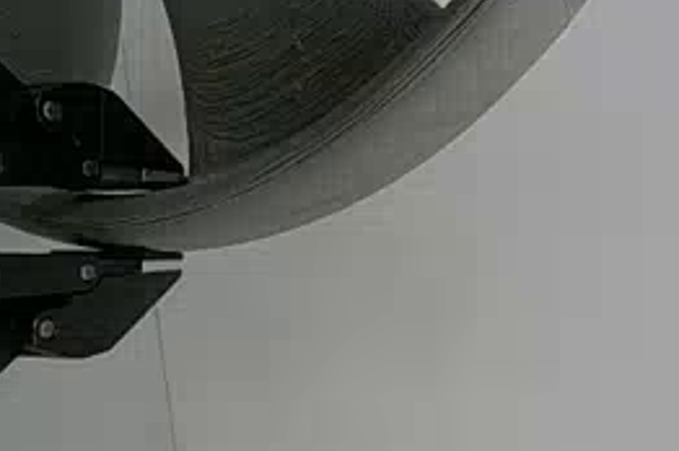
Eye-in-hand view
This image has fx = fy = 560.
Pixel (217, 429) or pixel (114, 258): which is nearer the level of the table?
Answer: Pixel (217, 429).
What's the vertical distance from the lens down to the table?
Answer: 326 mm.
